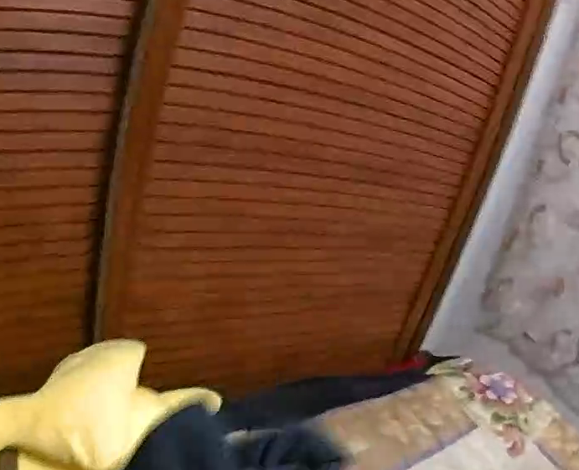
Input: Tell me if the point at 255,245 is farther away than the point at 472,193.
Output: No.
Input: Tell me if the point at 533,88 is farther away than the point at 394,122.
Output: Yes.
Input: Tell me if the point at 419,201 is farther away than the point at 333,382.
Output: Yes.
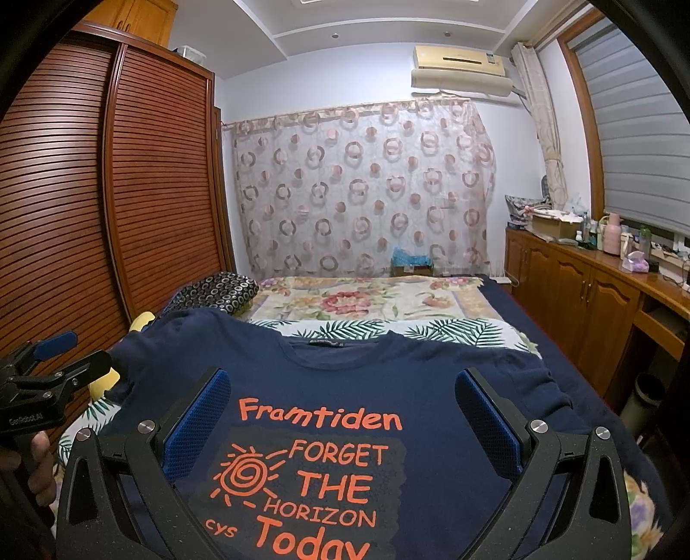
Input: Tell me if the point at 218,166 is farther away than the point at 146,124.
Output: Yes.
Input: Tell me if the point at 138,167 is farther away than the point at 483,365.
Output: Yes.
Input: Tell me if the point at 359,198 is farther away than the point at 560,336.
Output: Yes.
